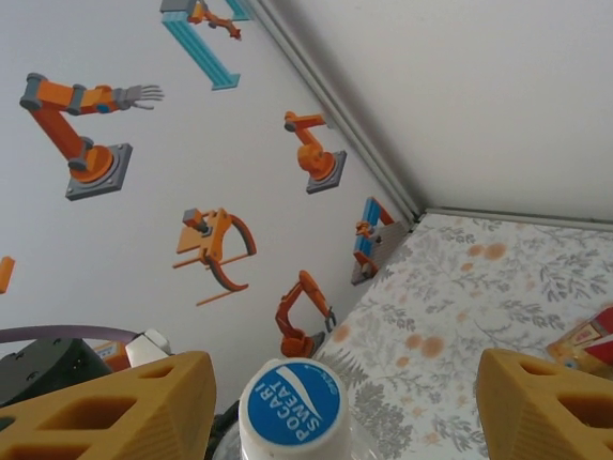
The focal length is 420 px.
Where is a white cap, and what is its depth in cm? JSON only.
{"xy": [293, 415], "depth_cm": 10.9}
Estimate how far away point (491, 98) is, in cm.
65.6
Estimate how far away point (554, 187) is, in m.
0.71
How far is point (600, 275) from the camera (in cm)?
58.1
